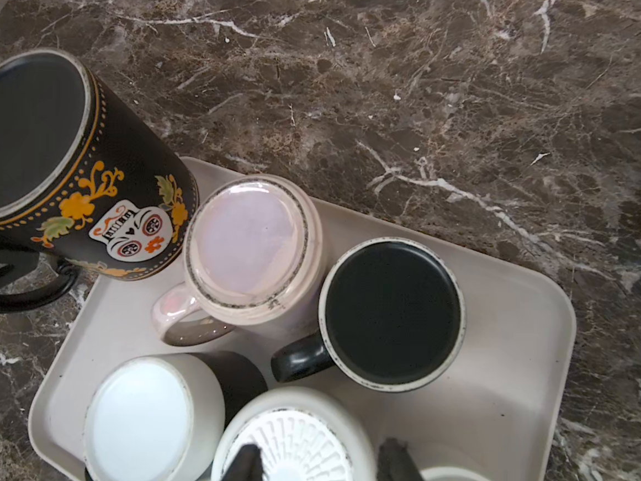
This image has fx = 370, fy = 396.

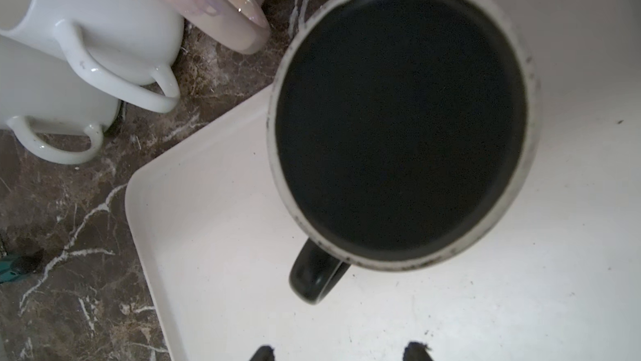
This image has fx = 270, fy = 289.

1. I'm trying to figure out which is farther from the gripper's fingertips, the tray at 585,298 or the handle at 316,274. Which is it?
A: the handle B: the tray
B
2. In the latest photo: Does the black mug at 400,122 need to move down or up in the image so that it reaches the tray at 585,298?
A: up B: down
B
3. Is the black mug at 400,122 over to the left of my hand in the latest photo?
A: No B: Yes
A
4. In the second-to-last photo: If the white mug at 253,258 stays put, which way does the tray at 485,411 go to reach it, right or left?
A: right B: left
B
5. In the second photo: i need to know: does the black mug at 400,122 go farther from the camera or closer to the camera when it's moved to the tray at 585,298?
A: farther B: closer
A
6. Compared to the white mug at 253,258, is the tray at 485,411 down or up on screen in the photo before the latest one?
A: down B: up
A
